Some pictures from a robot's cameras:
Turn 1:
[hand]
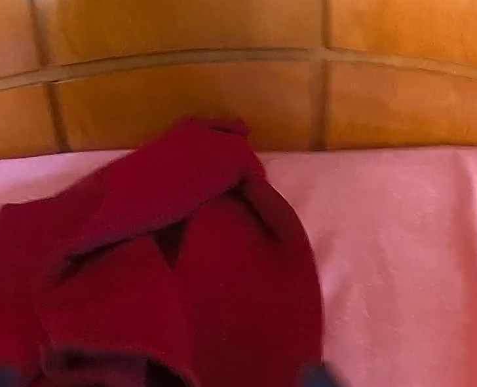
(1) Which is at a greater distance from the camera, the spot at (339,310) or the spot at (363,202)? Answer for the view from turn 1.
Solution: the spot at (363,202)
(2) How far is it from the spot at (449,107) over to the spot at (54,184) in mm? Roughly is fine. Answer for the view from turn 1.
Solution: around 636 mm
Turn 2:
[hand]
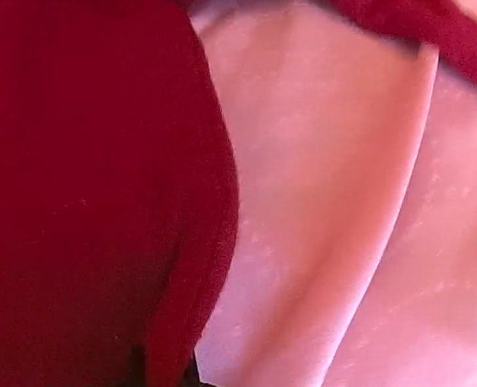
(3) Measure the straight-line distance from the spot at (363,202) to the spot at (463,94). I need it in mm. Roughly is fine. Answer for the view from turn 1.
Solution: around 378 mm
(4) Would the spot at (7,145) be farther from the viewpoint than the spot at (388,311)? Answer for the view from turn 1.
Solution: yes
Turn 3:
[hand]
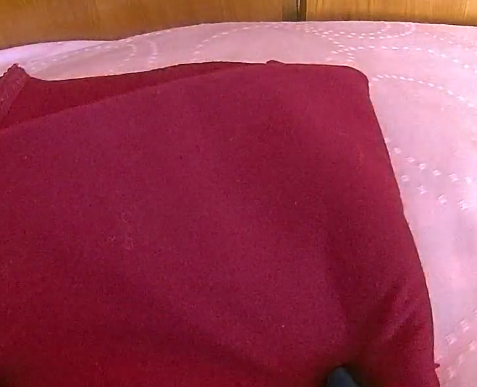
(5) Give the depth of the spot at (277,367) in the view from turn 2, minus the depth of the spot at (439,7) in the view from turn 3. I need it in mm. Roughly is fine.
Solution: -265 mm
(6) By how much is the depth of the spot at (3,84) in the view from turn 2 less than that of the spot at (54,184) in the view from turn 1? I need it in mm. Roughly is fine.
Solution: 299 mm
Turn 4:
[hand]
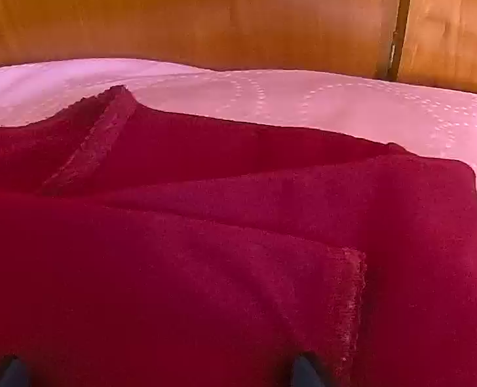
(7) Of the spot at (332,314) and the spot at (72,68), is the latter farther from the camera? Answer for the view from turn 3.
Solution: yes
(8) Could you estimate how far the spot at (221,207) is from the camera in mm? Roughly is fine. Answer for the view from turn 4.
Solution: around 126 mm
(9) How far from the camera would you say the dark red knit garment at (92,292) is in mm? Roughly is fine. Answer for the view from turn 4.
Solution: around 101 mm
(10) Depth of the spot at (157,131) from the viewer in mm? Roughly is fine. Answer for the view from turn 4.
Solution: around 170 mm
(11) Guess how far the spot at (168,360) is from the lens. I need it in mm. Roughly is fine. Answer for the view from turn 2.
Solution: around 102 mm
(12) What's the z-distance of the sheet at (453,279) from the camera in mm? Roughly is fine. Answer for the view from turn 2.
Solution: around 135 mm
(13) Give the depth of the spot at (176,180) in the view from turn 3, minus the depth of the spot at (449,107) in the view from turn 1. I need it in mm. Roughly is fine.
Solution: -505 mm
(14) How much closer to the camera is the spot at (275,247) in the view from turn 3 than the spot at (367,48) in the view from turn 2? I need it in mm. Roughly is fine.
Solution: 96 mm
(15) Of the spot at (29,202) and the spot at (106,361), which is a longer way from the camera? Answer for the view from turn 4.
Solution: the spot at (29,202)
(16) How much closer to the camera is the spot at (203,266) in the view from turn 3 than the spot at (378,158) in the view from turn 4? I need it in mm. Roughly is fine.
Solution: 48 mm
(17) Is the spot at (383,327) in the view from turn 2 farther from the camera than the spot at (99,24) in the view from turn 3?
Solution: no
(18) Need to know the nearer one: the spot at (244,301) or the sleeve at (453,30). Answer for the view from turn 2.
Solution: the spot at (244,301)
